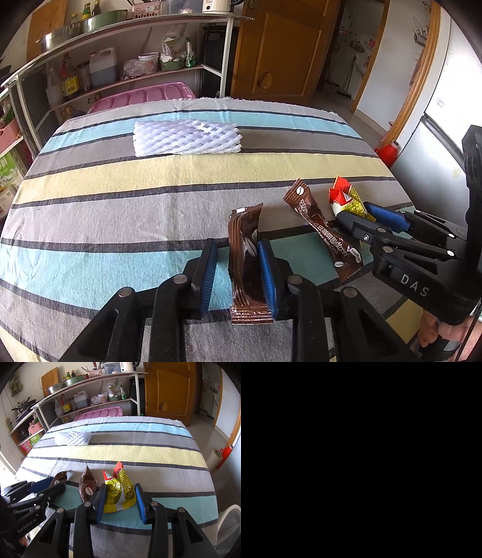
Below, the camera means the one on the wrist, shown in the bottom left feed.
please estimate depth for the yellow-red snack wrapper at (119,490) 112 millimetres
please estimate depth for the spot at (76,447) 206 millimetres
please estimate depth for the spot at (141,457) 162 millimetres
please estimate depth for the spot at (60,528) 43 millimetres
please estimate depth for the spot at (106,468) 156 millimetres
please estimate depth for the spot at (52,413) 796 millimetres
